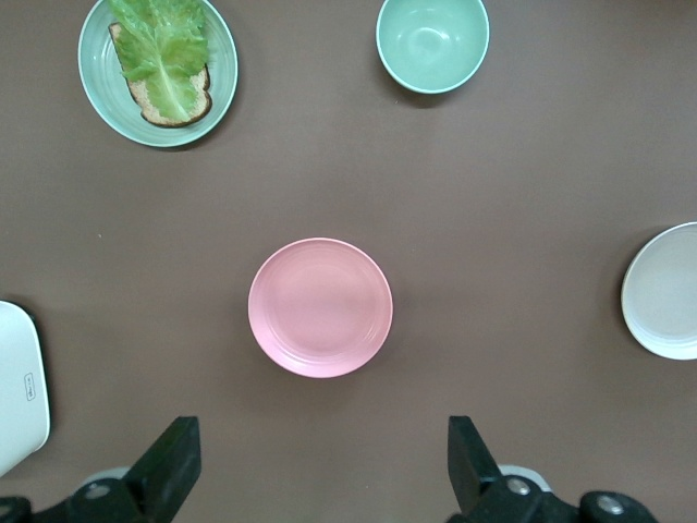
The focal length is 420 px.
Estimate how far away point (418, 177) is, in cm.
57.4
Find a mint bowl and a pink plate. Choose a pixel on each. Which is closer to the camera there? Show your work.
Mint bowl: at (431, 40), depth ≈ 53.0 cm
Pink plate: at (320, 299), depth ≈ 60.1 cm
Compare the depths: 53.0 < 60.1
Answer: mint bowl
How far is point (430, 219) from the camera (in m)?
0.584
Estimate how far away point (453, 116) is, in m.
0.561
